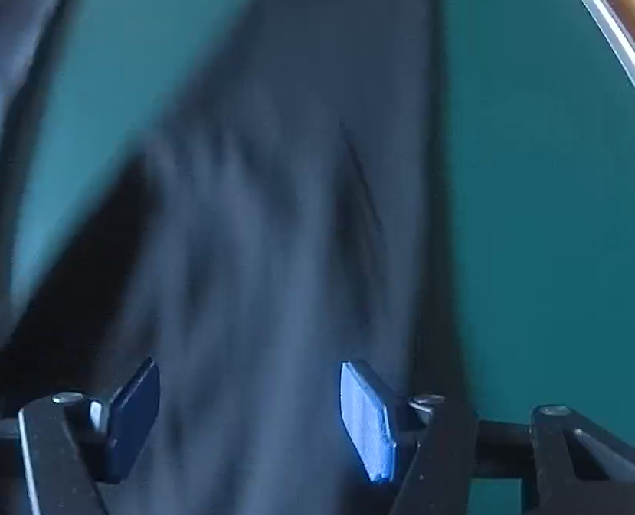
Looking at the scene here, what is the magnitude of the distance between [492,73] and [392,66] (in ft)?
0.196

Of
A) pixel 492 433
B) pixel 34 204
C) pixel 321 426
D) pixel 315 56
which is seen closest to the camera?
pixel 492 433

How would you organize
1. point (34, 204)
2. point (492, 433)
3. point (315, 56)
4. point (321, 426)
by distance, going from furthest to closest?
1. point (315, 56)
2. point (34, 204)
3. point (321, 426)
4. point (492, 433)

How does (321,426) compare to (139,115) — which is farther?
(139,115)

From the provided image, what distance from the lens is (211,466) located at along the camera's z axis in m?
0.196

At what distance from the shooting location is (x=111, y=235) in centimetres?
25.4

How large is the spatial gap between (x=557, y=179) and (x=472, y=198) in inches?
1.90

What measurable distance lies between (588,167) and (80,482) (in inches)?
10.87

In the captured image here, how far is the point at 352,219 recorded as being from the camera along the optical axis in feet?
0.826

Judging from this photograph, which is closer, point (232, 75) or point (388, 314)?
point (388, 314)

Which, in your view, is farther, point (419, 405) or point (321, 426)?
point (321, 426)

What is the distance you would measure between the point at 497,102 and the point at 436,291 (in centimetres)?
12.6

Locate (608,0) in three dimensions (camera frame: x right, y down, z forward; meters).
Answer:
(0.234, -0.196, 0.373)

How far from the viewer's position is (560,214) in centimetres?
25.4

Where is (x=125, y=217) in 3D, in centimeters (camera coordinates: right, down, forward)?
(-9.0, -1.9, 25.9)

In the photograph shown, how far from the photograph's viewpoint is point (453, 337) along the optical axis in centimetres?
22.5

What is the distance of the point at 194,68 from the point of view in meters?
0.322

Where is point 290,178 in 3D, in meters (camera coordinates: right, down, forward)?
(-0.012, -0.037, 0.268)

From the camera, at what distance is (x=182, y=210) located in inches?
10.25

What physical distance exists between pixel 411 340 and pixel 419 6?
0.232 metres

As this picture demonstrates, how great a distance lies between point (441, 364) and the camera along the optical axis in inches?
8.64

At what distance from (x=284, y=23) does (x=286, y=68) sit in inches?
1.83

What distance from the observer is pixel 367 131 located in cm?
28.2
